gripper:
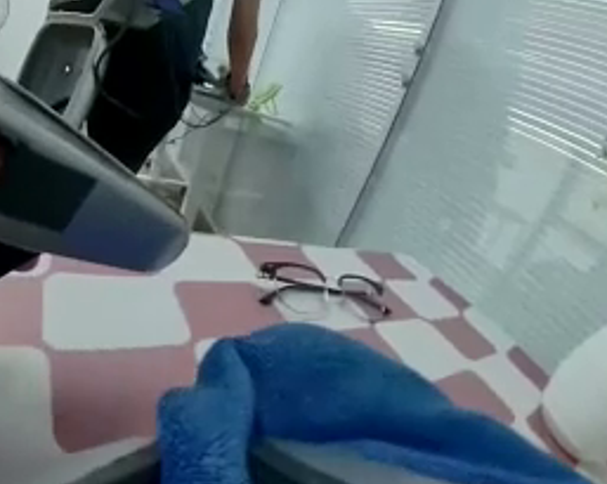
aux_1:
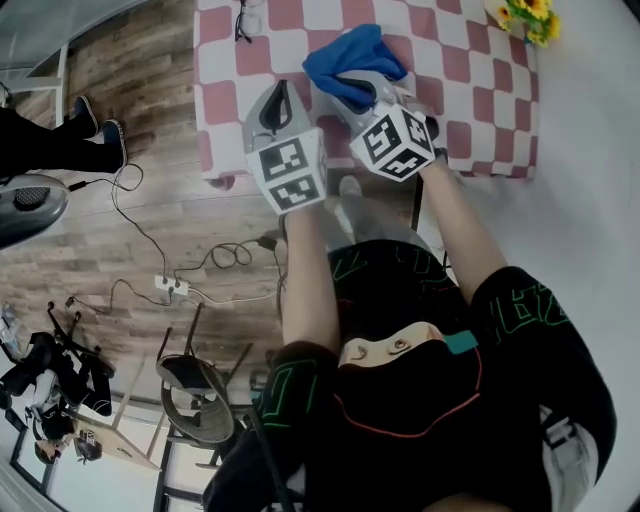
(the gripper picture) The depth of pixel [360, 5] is 124.8 cm.
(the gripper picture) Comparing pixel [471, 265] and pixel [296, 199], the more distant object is pixel [296, 199].
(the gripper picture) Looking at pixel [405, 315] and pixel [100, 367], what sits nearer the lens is pixel [100, 367].
